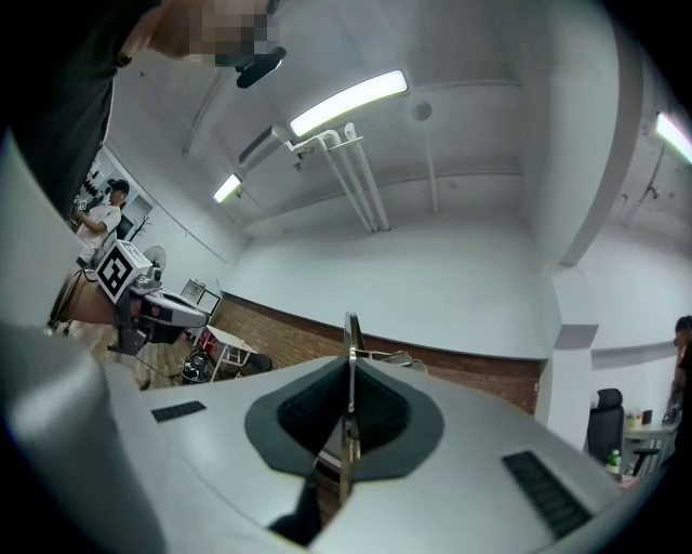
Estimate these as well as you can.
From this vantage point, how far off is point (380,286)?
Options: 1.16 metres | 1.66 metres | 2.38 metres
1.66 metres
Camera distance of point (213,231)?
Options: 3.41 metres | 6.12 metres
3.41 metres
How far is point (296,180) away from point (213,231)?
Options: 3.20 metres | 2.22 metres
3.20 metres
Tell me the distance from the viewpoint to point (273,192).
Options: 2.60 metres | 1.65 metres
2.60 metres
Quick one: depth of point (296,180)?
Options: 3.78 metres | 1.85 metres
1.85 metres
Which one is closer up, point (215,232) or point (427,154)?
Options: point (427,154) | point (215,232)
point (427,154)
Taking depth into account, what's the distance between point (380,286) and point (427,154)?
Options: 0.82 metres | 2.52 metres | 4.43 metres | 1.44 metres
1.44 metres
